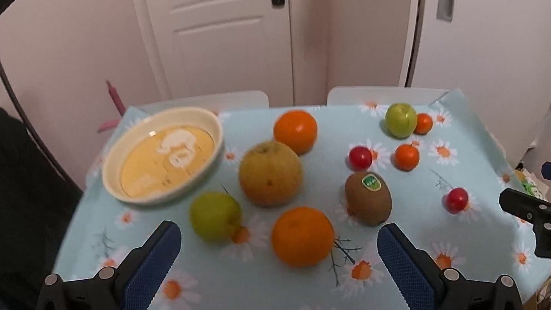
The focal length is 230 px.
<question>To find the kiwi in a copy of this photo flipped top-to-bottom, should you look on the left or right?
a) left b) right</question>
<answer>b</answer>
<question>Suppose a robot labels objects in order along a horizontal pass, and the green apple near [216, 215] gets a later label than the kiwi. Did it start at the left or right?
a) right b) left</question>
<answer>a</answer>
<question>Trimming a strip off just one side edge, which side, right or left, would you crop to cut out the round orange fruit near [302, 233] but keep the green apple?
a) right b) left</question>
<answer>a</answer>
